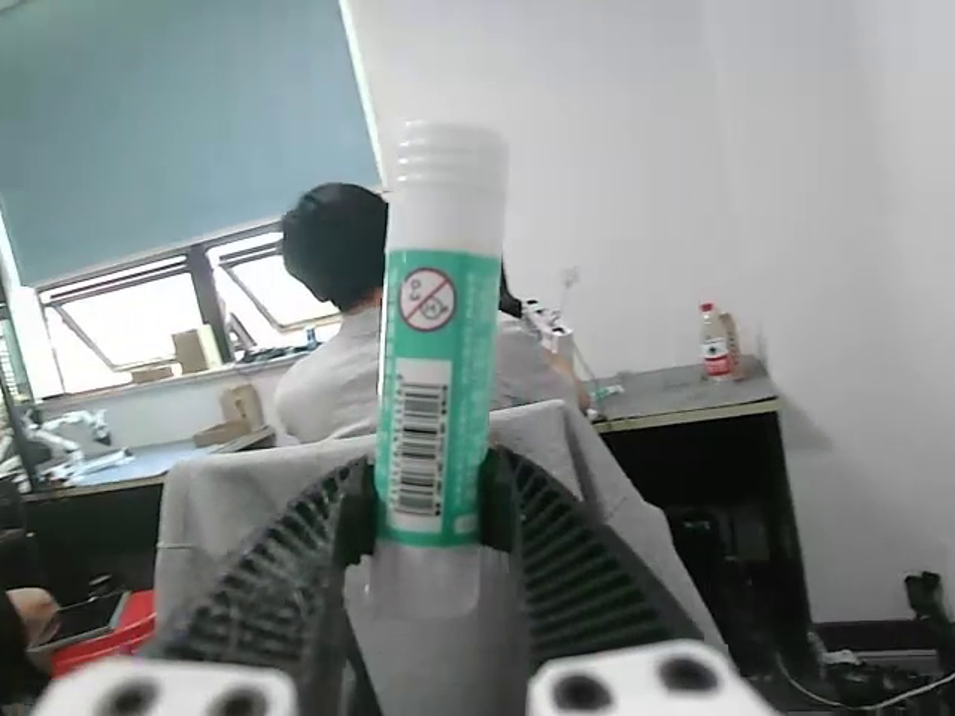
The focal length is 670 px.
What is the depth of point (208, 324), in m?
2.782
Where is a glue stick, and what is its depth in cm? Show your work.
Position in the image: (445, 202)
Opposite edges: (422, 618), (451, 124)
Span in pixels = √((451 - 422)² + (618 - 124)²) = 495 px
Actual span ≈ 9.2 cm
Depth = focal length · actual span / span in pixels = 670 · 9.2 / 495 = 12.5 cm
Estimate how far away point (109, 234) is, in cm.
283.6
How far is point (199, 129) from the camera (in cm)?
259.5
